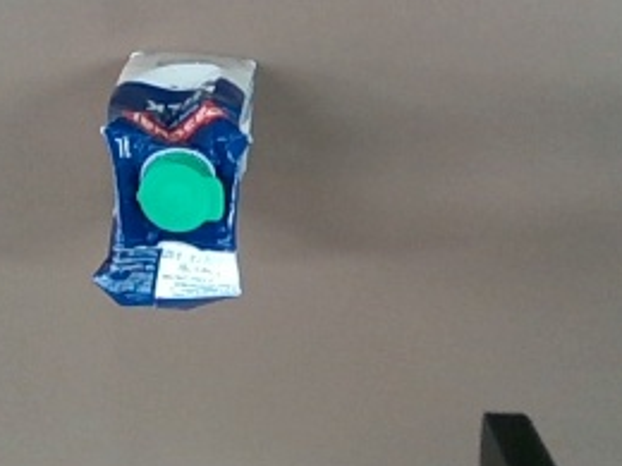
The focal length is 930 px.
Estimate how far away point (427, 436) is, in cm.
61.5
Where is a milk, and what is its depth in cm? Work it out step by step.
Position in the image: (175, 201)
Endpoints: (115, 176), (241, 185)
Apparent size = sqrt((241 - 115)**2 + (185 - 176)**2) = 126 px
True size ~ 5.2 cm
Depth = focal length * true size / apparent size = 930 * 5.2 / 126 = 38.4 cm
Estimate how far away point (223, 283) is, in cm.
38.3
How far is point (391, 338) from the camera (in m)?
0.599
